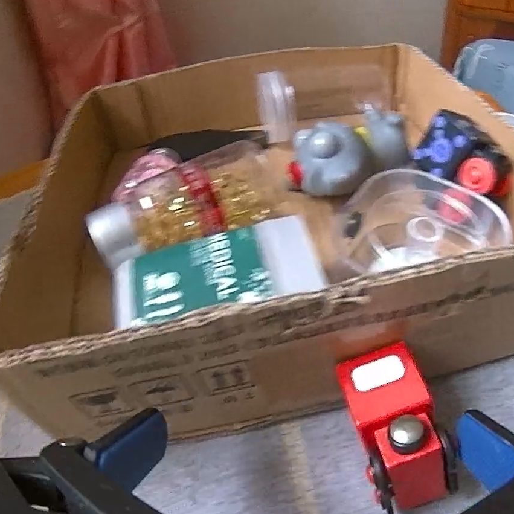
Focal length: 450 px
To place the red toy train at the pill bottle, which direction across the image would it travel, left or right?
Left.
In the picture, would the open cardboard box at x=437, y=318 be moved right or left to get to the pill bottle?
Left.
Is the measured width of the red toy train below 0.01 m? (yes/no)
No.
Which way, up or down in the image, would the red toy train have to slide to end up at the pill bottle?
Up.
To get the red toy train to the open cardboard box at x=437, y=318, which way does it have to go in the frame: down or up?
Up.
